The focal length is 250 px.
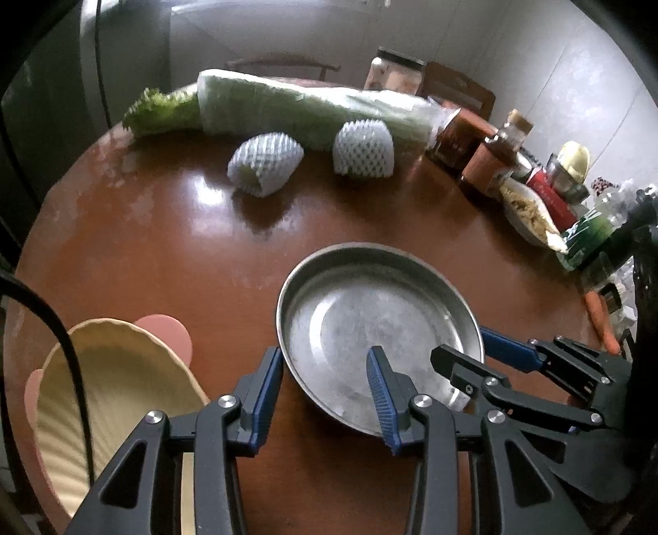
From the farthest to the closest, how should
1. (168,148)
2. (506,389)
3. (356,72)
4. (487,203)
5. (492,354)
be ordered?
1. (356,72)
2. (487,203)
3. (168,148)
4. (492,354)
5. (506,389)

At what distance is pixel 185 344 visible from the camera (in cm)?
11.7

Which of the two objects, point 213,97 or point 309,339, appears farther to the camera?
point 213,97

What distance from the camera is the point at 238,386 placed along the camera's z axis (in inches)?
3.52

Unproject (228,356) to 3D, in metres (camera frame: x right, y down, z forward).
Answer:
(-0.062, 0.043, 0.146)

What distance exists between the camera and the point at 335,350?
0.157m

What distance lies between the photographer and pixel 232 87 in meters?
0.189

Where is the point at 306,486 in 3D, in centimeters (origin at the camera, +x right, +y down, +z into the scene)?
(-1.2, 11.9, 11.6)

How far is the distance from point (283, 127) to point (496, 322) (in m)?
0.299

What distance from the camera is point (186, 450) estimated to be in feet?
0.207

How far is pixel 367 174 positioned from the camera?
0.735 feet

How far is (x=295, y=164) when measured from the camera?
210 millimetres

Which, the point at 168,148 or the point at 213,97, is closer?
the point at 213,97

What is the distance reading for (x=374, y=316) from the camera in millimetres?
173

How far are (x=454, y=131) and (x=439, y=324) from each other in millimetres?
290

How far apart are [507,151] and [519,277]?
0.166m

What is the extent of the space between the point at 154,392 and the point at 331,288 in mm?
134

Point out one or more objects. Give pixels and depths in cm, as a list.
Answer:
- brown table [165,255]: 16.8 cm
